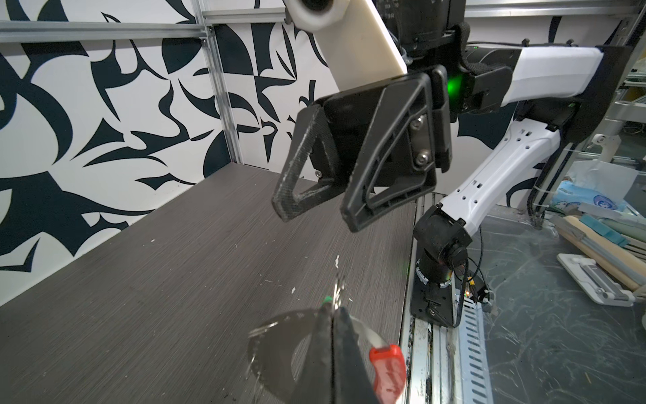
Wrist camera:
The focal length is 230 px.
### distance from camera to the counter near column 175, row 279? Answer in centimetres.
47.0 cm

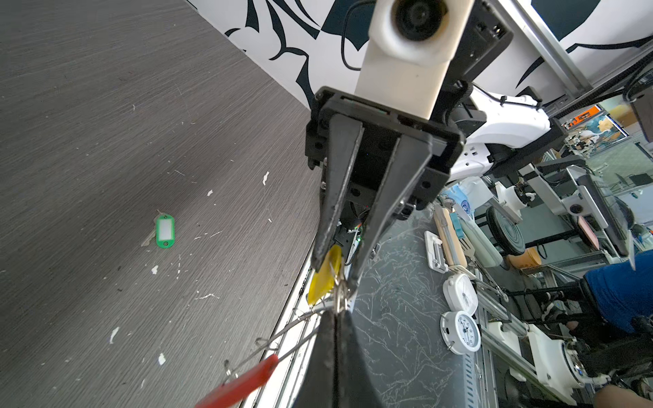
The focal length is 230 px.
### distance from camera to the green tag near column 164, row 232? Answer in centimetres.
34.0 cm

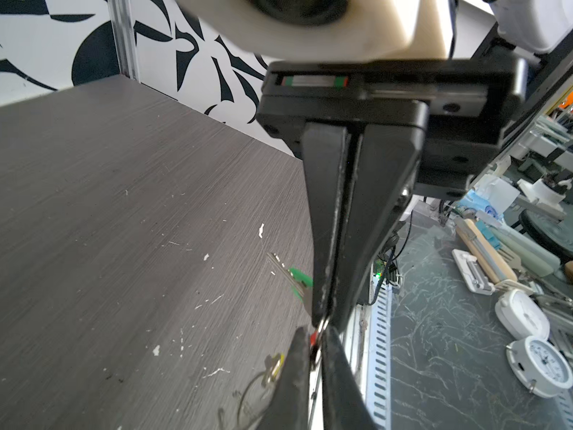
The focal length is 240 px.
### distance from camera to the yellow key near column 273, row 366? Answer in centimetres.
34.2 cm

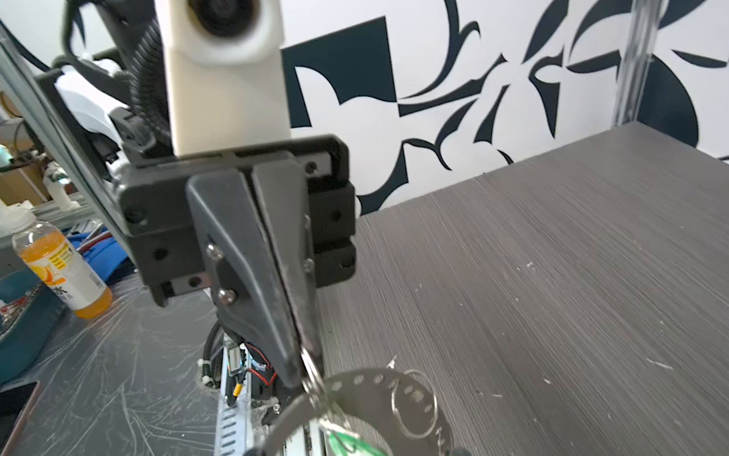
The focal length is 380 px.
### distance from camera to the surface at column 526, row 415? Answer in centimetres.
39.4 cm

